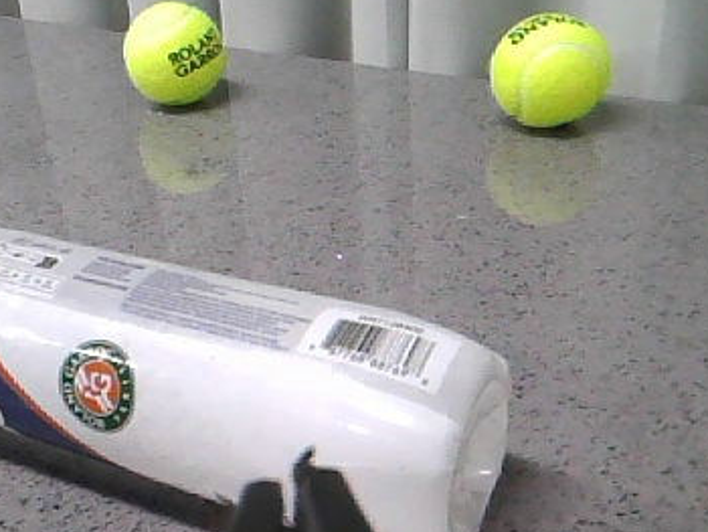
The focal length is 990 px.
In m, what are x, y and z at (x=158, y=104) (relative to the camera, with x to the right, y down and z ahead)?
(-0.135, -0.112, 0.682)

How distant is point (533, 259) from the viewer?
0.48m

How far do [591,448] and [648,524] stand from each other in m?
0.04

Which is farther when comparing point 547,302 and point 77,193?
point 77,193

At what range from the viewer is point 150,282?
326 mm

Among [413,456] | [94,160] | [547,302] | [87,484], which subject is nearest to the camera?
[413,456]

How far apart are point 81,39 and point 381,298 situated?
1.572 ft

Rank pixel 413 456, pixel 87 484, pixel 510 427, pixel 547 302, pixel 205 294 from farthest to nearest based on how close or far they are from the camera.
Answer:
pixel 547 302
pixel 510 427
pixel 87 484
pixel 205 294
pixel 413 456

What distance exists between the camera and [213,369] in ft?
0.99

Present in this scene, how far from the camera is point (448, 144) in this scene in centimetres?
60.5

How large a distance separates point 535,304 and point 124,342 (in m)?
0.20

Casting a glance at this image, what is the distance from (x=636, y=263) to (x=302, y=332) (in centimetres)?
23.0

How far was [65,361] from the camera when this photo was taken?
0.32 meters

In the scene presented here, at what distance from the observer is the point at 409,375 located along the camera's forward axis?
28.5 cm

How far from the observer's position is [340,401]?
0.939 ft

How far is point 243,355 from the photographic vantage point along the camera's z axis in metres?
0.30

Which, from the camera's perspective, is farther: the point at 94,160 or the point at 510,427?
the point at 94,160

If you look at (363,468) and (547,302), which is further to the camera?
(547,302)

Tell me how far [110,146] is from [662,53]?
0.35 m

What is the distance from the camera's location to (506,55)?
598 mm

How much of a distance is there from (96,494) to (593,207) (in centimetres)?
30.3

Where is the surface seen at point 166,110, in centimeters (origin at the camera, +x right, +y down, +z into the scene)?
(-12.7, -10.6, 66.9)

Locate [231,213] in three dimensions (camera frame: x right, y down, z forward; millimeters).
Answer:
(-66, -28, 534)
